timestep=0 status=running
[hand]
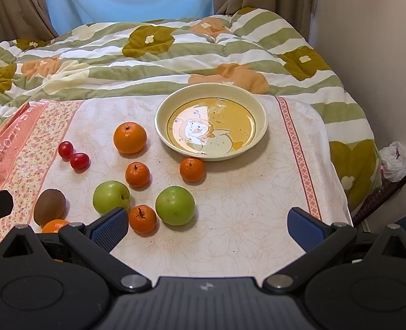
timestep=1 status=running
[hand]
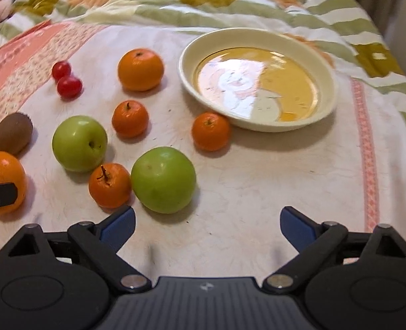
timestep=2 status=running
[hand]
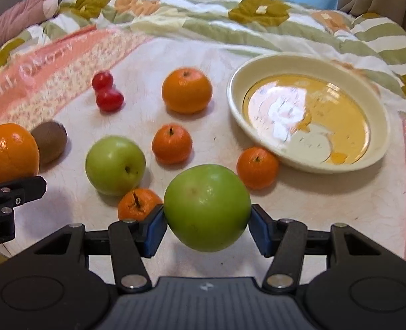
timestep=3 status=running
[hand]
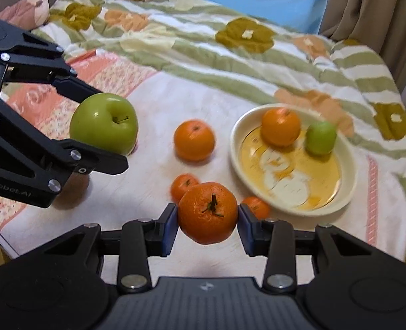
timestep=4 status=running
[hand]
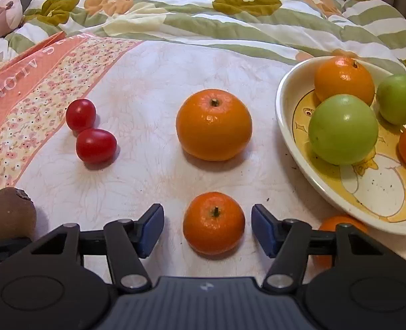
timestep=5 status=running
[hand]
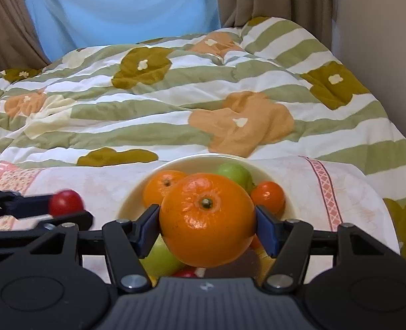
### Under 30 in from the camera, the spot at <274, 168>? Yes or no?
Yes

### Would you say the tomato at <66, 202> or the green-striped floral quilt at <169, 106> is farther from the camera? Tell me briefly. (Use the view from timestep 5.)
The green-striped floral quilt lies farther out.

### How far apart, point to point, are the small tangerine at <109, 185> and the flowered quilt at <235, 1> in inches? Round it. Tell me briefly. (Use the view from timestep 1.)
33 in

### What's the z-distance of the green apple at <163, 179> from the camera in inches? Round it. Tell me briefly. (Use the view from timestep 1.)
Roughly 7 in from the viewpoint.

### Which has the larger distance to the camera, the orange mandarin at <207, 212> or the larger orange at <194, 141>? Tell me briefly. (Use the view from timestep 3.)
Probably the larger orange.

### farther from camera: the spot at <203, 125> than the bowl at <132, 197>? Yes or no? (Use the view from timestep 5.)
Yes

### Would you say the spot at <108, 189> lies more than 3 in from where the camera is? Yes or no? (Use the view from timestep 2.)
Yes

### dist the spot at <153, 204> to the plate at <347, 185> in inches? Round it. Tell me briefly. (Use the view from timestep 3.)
I get 10 in.

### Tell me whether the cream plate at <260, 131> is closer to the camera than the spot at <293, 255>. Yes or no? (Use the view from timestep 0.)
No

